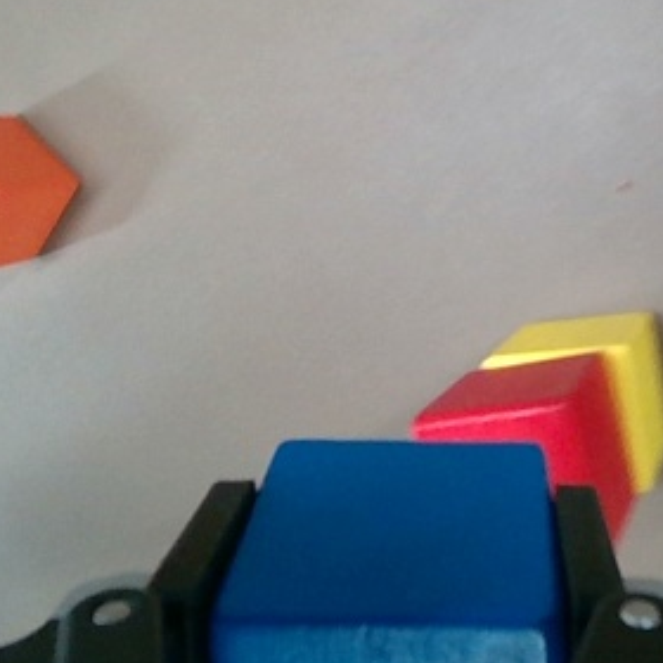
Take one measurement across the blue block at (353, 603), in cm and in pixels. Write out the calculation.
Real size ~ 4.5 cm
Edges: (219, 603), (559, 603)
Size in pixels = 559 - 219 = 340 px
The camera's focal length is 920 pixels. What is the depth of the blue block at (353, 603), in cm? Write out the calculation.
Distance = focal length * real size / size in pixels = 920 * 4.5 / 340 = 12.2 cm
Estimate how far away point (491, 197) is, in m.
0.350
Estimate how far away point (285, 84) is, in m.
0.373
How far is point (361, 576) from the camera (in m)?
0.126
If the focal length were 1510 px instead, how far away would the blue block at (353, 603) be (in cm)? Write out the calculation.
Distance = focal length * real size / size in pixels = 1510 * 4.5 / 340 = 20.0 cm
